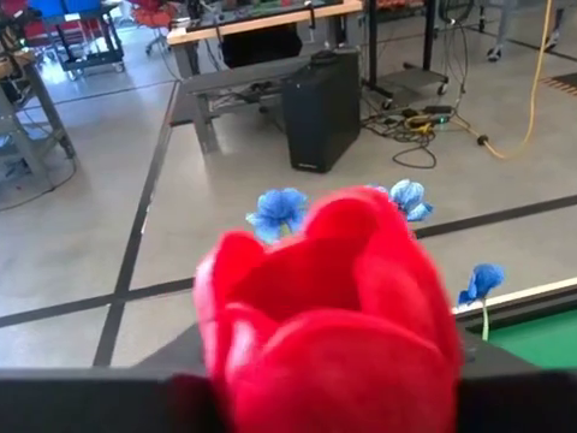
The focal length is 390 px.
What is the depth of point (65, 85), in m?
4.790
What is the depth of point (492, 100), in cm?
284.7
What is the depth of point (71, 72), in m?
5.219
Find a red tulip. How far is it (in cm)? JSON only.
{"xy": [327, 322], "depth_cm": 6.2}
